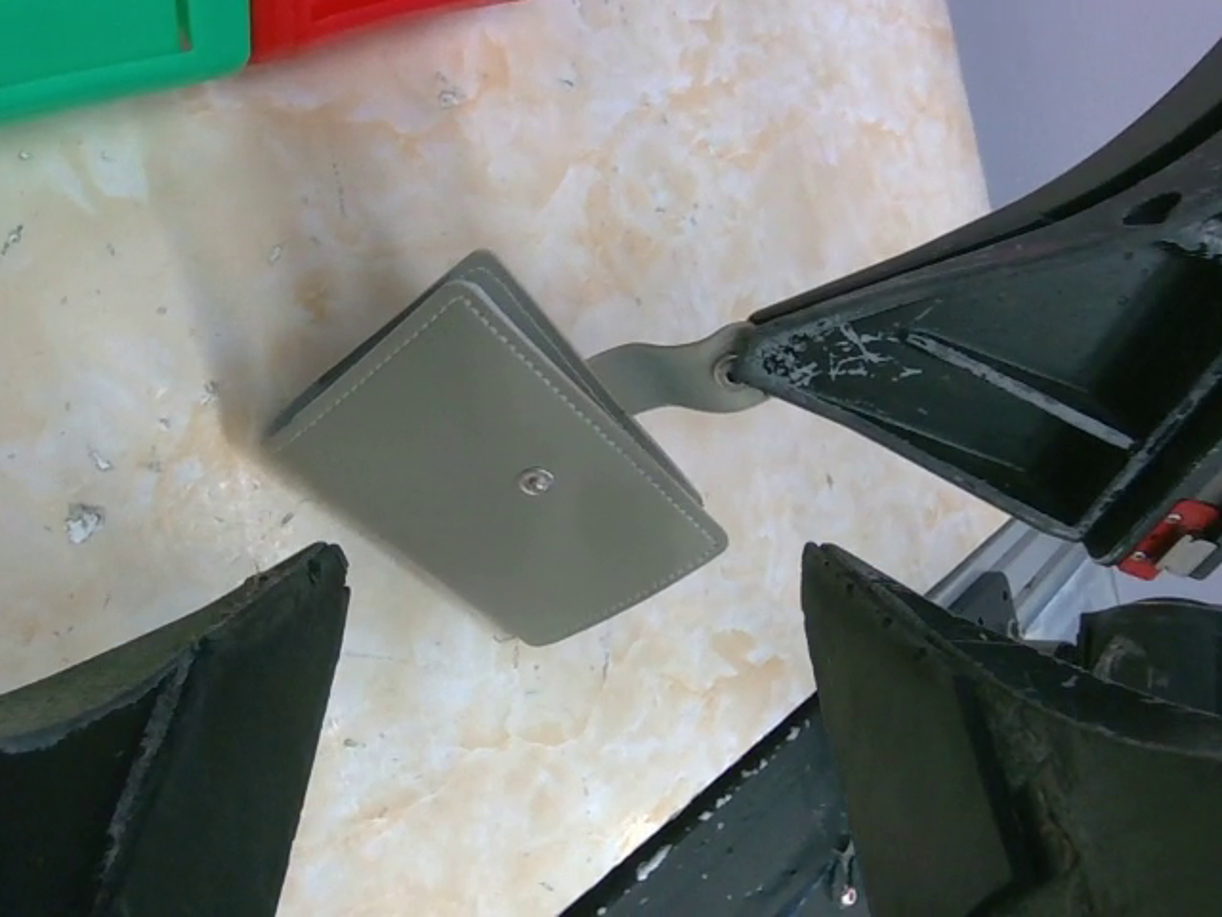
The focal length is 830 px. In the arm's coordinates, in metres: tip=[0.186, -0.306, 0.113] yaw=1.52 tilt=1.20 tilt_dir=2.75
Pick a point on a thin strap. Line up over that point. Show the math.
Thin strap: at (659, 369)
Spot straight below the gripper: (328, 586)
Error right in the picture ≈ 0.042 m
Error up in the picture ≈ 0.050 m
Picture right, in the arm's axes = (cos(yaw), sin(yaw)) = (cos(1.52), sin(1.52)) = (0.051, 0.999)
Picture up, in the arm's axes = (-sin(yaw), cos(yaw)) = (-0.999, 0.051)
Move = error right · picture right + error up · picture up = 0.042 · (0.051, 0.999) + 0.050 · (-0.999, 0.051) = (-0.048, 0.045) m
Goal = tip + move = (0.186, -0.306) + (-0.048, 0.045) = (0.138, -0.261) m
Distance to move = √((-0.048)² + 0.045²) = 0.066 m
Lined up to begin with (within 0.02 m)? 0.066 ≥ 0.02, so no
